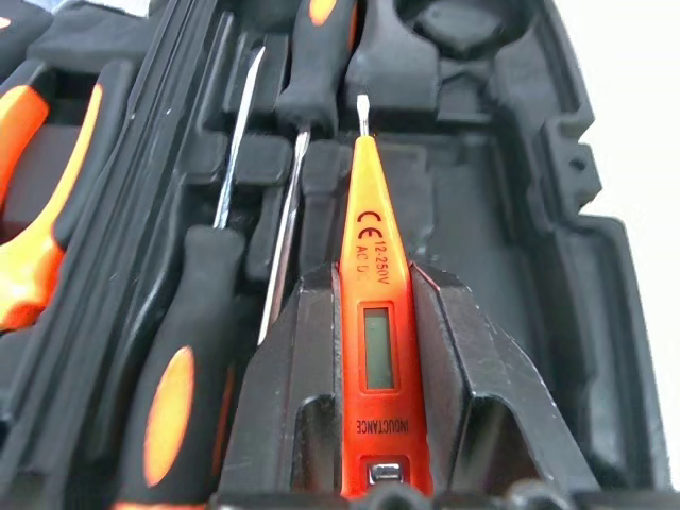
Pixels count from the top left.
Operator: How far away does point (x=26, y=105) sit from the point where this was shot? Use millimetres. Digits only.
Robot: 145
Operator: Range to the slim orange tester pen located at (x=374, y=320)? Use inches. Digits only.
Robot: 3.3
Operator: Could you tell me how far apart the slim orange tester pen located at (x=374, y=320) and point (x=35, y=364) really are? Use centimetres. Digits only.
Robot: 8.3
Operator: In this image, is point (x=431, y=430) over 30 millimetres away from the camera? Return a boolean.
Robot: True
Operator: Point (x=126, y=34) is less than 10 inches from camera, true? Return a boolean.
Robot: True
